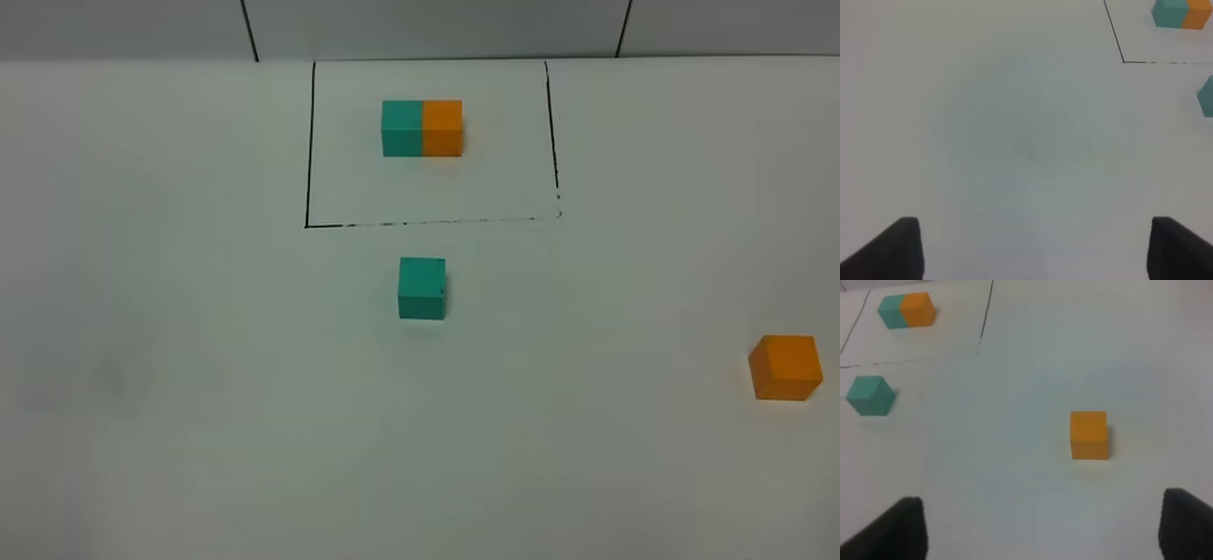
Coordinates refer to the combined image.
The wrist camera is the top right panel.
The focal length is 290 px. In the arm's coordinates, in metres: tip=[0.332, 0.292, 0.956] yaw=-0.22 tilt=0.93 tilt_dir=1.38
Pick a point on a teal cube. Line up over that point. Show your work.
Teal cube: at (1207, 96)
Going straight down, the gripper lands at: (1031, 278)
Offset right in the image ≈ 0.253 m
Offset up in the image ≈ 0.233 m
Image right, in the arm's axes = (cos(yaw), sin(yaw)) = (cos(-0.22), sin(-0.22)) = (0.976, -0.218)
Image up, in the arm's axes = (-sin(yaw), cos(yaw)) = (0.218, 0.976)
Move = offset right × image right + offset up × image up = 0.253 × (0.976, -0.218) + 0.233 × (0.218, 0.976) = (0.298, 0.172) m
Goal = tip + move = (0.332, 0.292) + (0.298, 0.172) = (0.630, 0.464) m
Length of the move = √(0.298² + 0.172²) = 0.344 m
Lined up already (within 0.02 m)? 0.344 ≥ 0.02, so no
